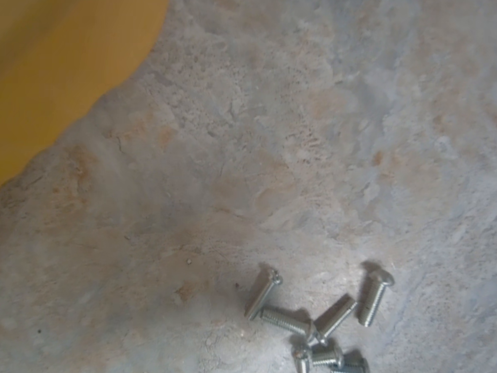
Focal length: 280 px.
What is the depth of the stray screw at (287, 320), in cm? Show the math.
Real size ≈ 2.6 cm
Endpoints: (262, 308), (317, 335)
Size in pixels = √((317 − 262)² + (335 − 308)²) = 61 px
Depth = focal length × real size ÷ size in pixels = 280 × 2.6 ÷ 61 = 11.9 cm
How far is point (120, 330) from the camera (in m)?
0.116
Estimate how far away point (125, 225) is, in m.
0.109
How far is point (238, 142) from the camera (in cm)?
10.4
